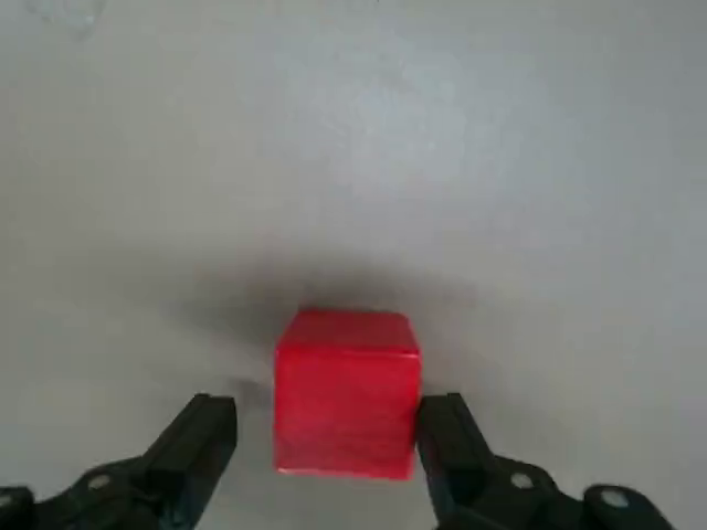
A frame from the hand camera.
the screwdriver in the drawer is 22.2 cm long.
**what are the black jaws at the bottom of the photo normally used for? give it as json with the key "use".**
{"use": "gripping and holding objects"}

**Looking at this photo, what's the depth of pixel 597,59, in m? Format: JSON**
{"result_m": 0.171}

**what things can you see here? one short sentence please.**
there's a red cube and two black gripper fingers over a plain grey surface.

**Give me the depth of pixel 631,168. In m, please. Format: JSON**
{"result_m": 0.176}

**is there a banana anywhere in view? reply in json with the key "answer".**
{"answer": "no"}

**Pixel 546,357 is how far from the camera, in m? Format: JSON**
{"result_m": 0.187}

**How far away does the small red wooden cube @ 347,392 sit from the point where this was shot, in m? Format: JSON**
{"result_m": 0.135}

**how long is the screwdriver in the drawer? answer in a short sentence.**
the screwdriver in the drawer is 22.2 cm long.

